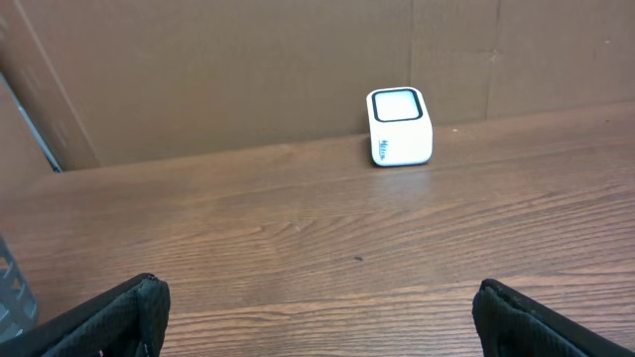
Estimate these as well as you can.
Please report the left/right offset of the grey basket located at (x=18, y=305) from the gripper. Report lengths in inches. Just the number. Use signs: + is right.
-8.8
What's the camera's distance to the grey basket in inches? Just the number.
9.4
Using the camera on the wrist, should the hand be nudged up or down to point right at the grey basket?
down
